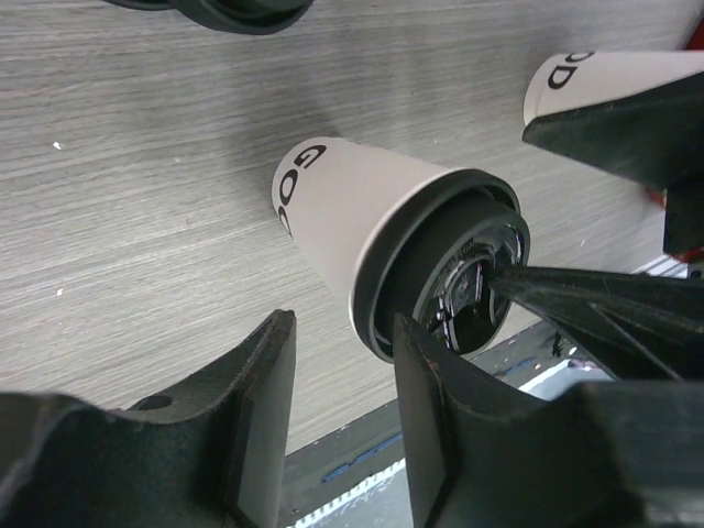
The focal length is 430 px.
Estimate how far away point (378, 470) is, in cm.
46.8
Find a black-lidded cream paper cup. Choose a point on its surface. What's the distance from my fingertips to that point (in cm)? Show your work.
Where the fingertips would meet: pixel (343, 319), depth: about 14.9 cm
Black-lidded cream paper cup: pixel (402, 233), depth: about 15.2 cm
Forward = object depth - fingertip depth = 15.2 - 14.9 = 0.3 cm
Right of the fingertips: about 2.1 cm
Down from the fingertips: about -3.0 cm
Distance = sqrt(forward^2 + right^2 + down^2) = sqrt(0.3^2 + 2.1^2 + (-3.0)^2) = 3.7 cm
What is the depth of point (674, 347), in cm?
15.3
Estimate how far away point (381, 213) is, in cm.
15.9
